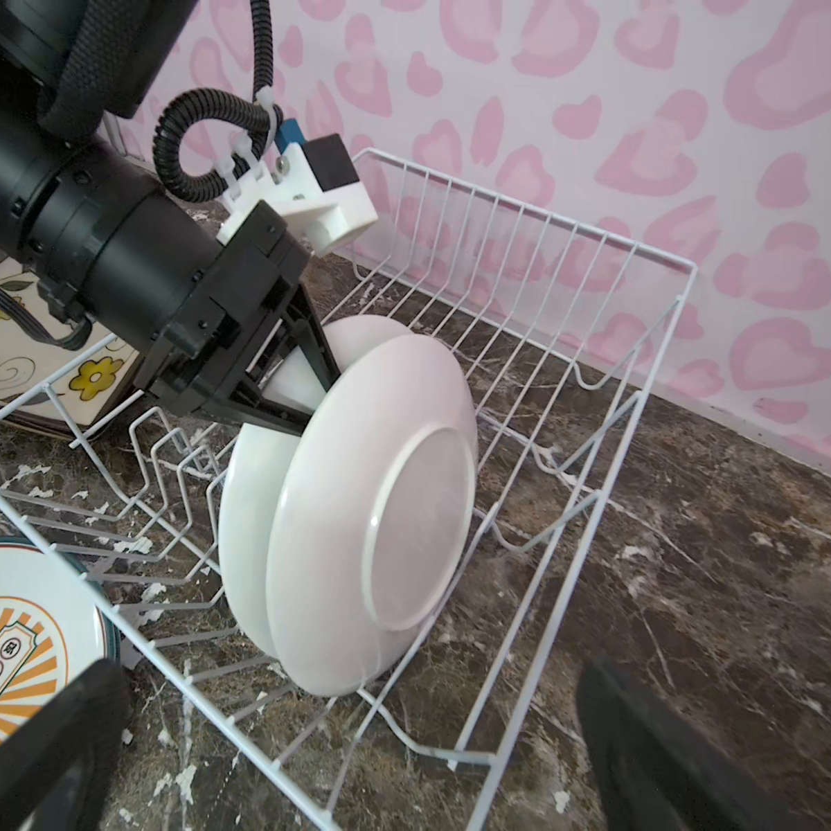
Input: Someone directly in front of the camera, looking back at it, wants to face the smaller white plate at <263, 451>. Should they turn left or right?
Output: right
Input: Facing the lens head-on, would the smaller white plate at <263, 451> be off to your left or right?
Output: right
